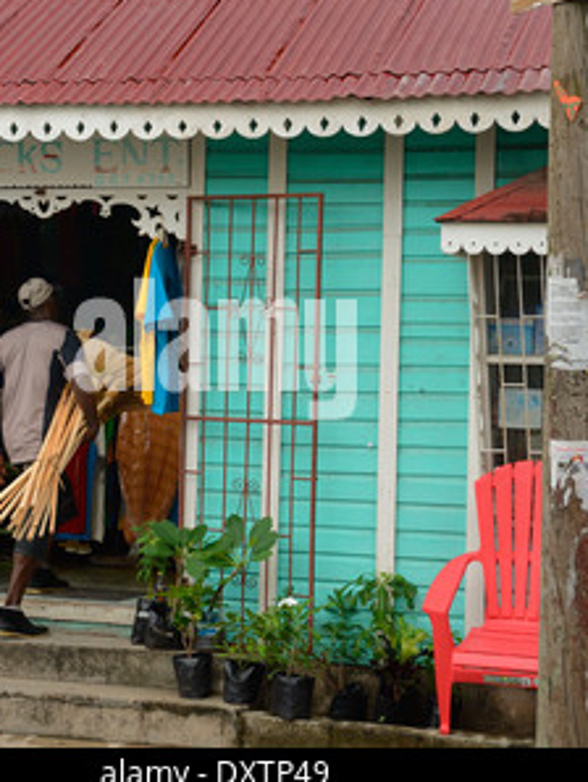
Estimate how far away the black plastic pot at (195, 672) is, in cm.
804.7
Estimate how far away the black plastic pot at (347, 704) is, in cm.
783.6
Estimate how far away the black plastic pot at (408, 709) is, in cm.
775.0
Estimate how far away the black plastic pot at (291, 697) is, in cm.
779.3
